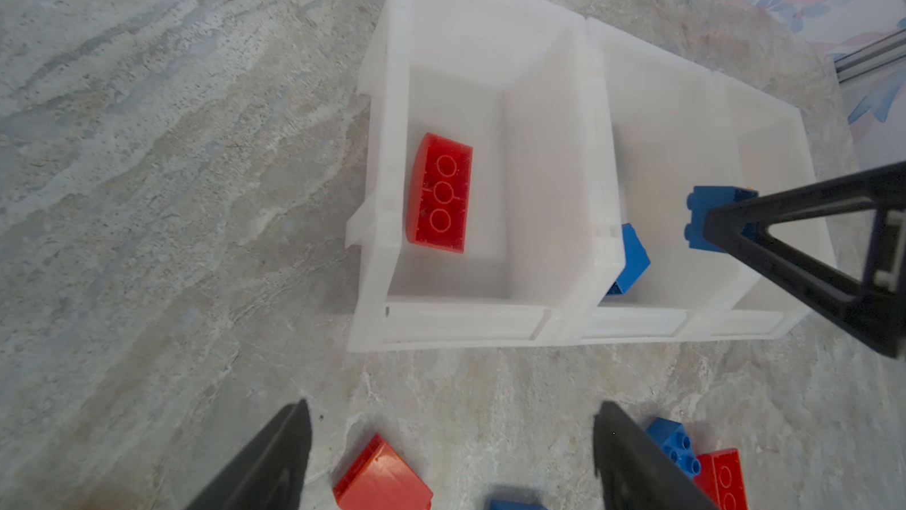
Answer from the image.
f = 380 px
- To reach the long red lego at 719,480, which vertical direction in the picture must the blue lego at 636,255 travel?
A) up B) down
- B
- Judging by the photo, is the blue lego at 636,255 left of the gripper fingertips or right of them?
A) left B) right
- B
- which way from the jaws is the long red lego at 719,480 in the image, right or left?
A) left B) right
- B
